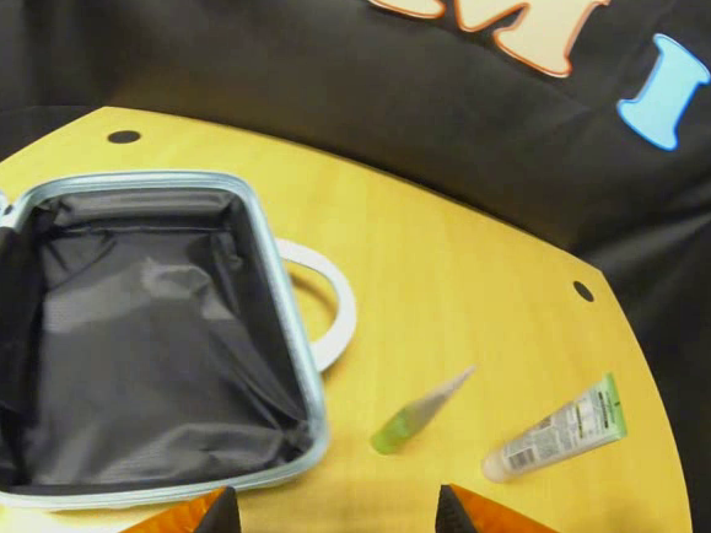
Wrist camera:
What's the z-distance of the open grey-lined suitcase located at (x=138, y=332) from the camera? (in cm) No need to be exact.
27 cm.

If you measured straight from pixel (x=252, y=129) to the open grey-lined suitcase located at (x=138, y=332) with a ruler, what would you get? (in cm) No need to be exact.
48 cm.

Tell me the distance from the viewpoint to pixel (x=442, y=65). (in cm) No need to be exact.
52 cm.

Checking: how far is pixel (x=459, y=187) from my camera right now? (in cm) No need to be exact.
66 cm.

